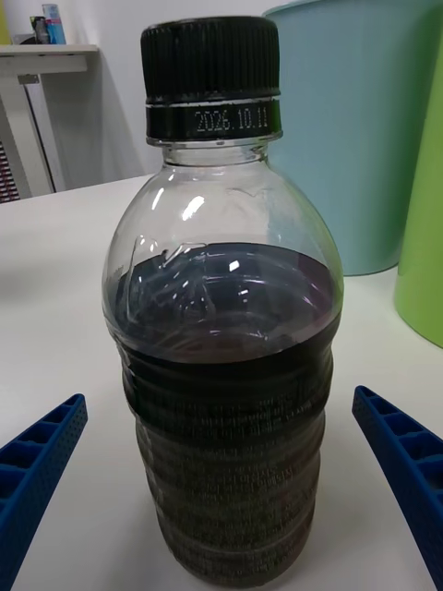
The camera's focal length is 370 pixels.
### Which sits closer to the camera, point [283, 172] or point [163, 225], in this frame?
Point [163, 225]

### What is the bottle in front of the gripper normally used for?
It is normally used for holding and carrying a drink or other liquid.

### Need depth of the point at [222, 323] from the camera. Answer in centimeters.
About 8 cm

### Along the viewing direction, how far away is point [204, 347]? Answer in centimeters.
About 8 cm

### Work out how far point [377, 102] is from the point at [222, 323]. Answer in centimeters.
About 27 cm

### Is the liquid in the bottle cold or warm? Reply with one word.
Unknown

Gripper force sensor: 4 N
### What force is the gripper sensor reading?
The gripper force sensor reads 4 N.

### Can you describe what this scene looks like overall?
A clear plastic bottle with a black cap and dark liquid inside stands on a white surface, between two blue gripper fingers. Behind it on the right are a pale blue-green object and a bright green one, and a white table with a few small items on it is in the far background.

